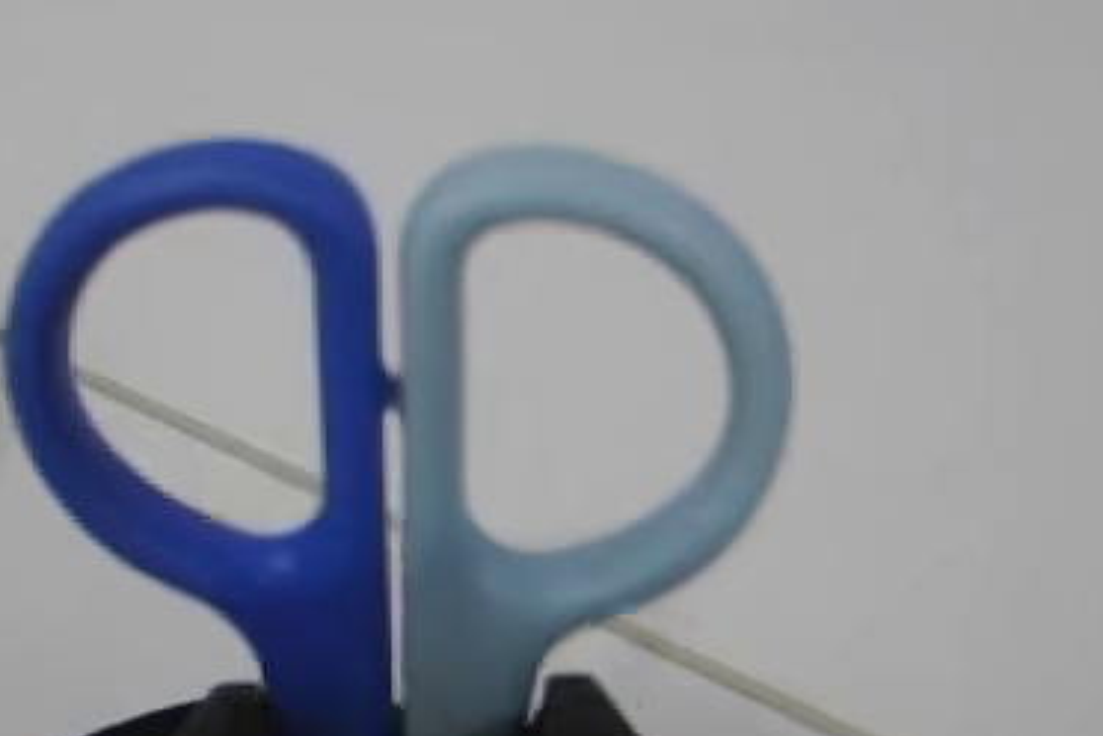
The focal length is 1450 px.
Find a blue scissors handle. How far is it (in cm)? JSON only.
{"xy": [303, 592], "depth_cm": 10.7}
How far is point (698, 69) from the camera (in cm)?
42.4
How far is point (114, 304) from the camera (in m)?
0.352
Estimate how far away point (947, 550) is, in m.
0.301
